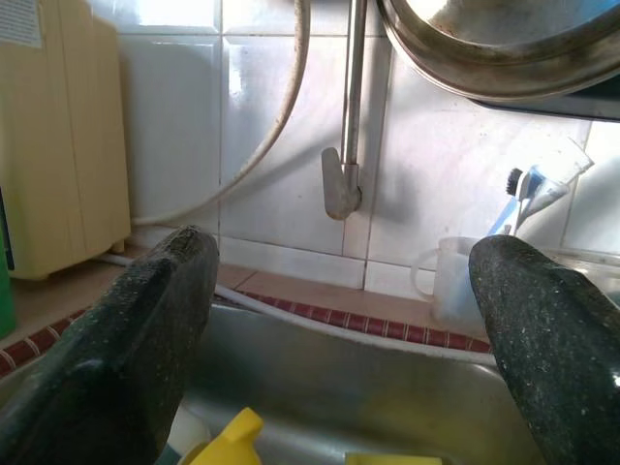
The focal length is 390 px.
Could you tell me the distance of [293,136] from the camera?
44.4cm

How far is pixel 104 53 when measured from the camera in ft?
1.41

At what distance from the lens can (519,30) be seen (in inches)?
11.58

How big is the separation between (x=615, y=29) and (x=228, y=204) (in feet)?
1.31

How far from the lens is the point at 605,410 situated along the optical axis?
0.188 feet

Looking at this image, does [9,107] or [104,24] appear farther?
[104,24]

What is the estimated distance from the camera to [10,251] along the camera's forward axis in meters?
0.35

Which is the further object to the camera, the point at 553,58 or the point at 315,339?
the point at 315,339

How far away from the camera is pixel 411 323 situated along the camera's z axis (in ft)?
1.28

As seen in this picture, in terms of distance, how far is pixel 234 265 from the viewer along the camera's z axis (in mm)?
500

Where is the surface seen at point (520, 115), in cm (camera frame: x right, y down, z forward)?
(20.4, -10.7, 37.5)

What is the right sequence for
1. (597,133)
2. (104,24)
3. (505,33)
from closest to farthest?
1. (505,33)
2. (597,133)
3. (104,24)

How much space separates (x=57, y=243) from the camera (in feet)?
1.28

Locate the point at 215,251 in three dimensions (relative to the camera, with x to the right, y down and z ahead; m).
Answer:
(-0.024, 0.006, 0.100)

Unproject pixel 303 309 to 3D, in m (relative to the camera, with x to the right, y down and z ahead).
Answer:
(-0.006, 0.086, 0.406)

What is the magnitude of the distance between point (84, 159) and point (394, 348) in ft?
1.22

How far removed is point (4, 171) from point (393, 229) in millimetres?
371

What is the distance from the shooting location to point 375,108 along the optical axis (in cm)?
41.2

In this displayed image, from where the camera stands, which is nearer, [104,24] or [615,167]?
[615,167]

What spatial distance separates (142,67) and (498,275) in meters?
0.51

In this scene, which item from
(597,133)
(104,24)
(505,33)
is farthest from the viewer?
(104,24)

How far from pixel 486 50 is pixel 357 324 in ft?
0.87

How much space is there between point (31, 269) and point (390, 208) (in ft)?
1.20
